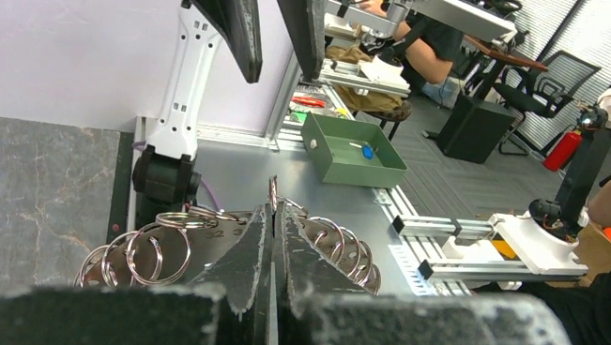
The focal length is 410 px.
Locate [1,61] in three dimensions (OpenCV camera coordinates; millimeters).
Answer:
(-541, -198, 675)

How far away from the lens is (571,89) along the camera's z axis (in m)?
3.58

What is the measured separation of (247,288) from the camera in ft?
0.25

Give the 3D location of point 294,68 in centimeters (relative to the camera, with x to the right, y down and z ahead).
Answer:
(-2.5, -21.6, 84.1)

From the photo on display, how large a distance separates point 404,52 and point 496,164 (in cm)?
228.8

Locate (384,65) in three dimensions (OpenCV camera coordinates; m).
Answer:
(0.284, -0.392, 1.486)

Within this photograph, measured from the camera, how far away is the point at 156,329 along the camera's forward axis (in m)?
0.03

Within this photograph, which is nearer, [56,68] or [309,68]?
[309,68]

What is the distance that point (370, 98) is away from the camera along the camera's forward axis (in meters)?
1.48

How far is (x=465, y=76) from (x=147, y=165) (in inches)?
158.95

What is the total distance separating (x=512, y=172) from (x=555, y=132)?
83.0cm

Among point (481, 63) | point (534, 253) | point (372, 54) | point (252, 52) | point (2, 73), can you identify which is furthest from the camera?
point (481, 63)

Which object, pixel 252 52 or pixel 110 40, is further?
pixel 110 40

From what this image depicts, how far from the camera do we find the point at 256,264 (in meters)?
0.09

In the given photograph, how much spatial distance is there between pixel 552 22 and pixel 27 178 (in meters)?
4.63

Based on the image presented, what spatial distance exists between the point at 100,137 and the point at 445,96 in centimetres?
380.2

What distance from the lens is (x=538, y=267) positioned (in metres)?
0.84

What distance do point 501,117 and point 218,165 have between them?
2831 mm

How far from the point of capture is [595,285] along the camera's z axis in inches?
37.43

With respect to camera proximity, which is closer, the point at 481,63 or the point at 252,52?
the point at 252,52

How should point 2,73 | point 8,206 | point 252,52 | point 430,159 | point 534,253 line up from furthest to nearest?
point 430,159
point 534,253
point 2,73
point 8,206
point 252,52

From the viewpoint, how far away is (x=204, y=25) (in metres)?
0.48

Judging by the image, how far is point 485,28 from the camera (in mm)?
880
